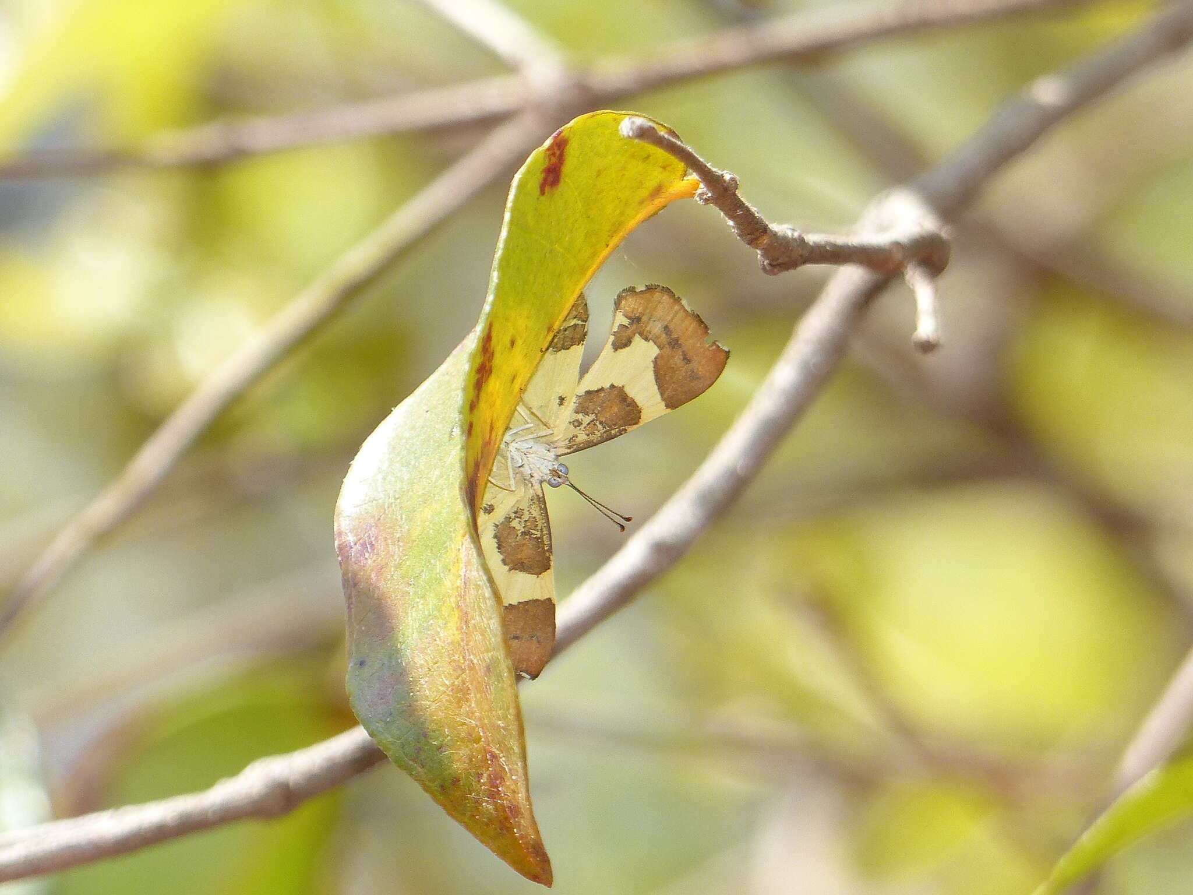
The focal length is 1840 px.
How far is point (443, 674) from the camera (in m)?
0.119
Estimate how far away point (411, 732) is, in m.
0.119
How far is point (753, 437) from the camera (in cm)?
15.4
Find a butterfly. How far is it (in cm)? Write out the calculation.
Pixel: (570, 425)
Edge pixels: (506, 643), (663, 289)
Span in pixels = √((663 − 506)² + (643 − 289)²) = 387 px
True span ≈ 2.9 cm
Depth = focal length × true span / span in pixels = 1840 × 2.9 / 387 = 13.8 cm
